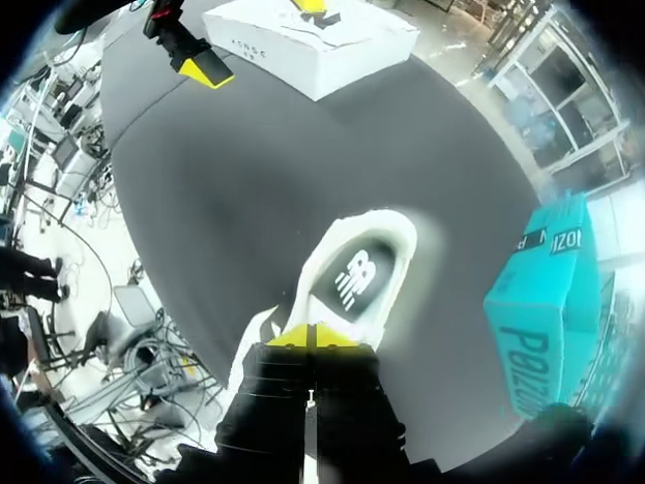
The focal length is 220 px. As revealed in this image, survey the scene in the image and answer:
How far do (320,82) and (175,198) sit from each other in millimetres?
273

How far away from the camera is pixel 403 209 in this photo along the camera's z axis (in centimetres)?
28.3

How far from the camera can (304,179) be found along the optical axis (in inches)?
10.93

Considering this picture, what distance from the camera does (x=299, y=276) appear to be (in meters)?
0.259

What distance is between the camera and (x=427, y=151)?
0.993 ft

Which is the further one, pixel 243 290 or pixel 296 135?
pixel 296 135

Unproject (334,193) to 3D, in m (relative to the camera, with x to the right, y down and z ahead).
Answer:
(0.016, -0.062, 0.278)

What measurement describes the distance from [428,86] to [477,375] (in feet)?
1.858

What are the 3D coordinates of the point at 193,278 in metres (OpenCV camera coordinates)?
(-0.168, 0.048, 0.247)

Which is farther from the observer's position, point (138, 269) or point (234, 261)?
point (138, 269)

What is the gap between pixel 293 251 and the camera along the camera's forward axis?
0.863ft

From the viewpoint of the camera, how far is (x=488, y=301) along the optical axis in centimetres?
26.0

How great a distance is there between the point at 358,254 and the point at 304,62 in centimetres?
27.3

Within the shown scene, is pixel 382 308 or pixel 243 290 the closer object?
pixel 382 308

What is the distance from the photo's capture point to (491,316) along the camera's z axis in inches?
10.22

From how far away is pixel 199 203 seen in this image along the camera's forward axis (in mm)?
262

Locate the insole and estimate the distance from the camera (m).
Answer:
[357, 277], 0.215 m

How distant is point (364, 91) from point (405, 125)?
3.69 inches
